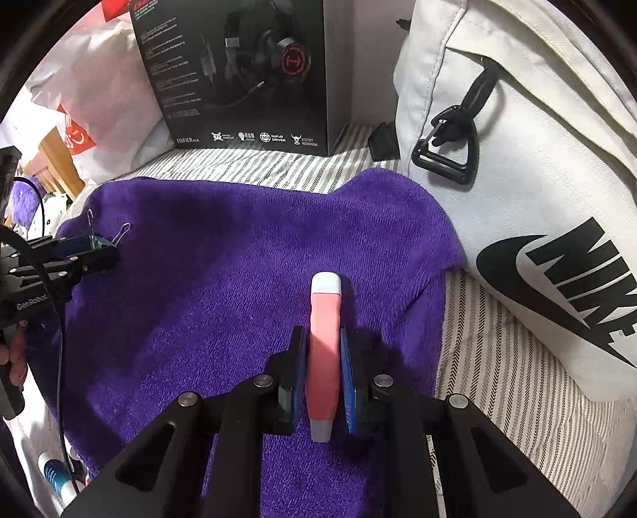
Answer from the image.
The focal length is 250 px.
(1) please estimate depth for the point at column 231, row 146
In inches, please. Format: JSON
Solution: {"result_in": 9.3}
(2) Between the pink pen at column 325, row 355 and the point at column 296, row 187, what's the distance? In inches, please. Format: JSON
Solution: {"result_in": 5.7}
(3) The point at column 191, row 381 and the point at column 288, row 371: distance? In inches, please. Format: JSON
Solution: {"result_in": 3.1}
